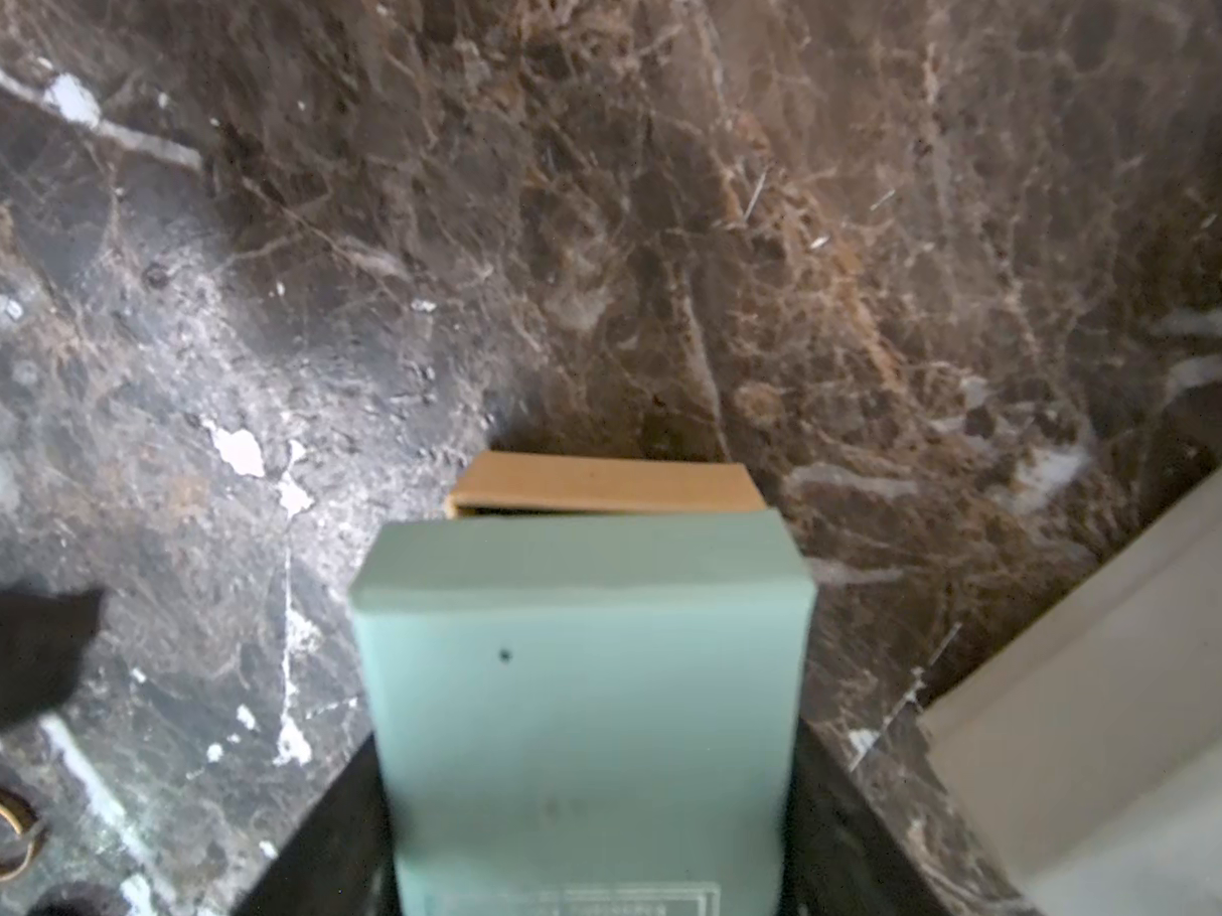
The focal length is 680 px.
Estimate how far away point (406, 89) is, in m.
0.12
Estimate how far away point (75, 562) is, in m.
0.13
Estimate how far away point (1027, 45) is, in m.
0.11
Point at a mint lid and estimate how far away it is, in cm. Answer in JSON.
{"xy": [585, 603], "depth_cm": 7.1}
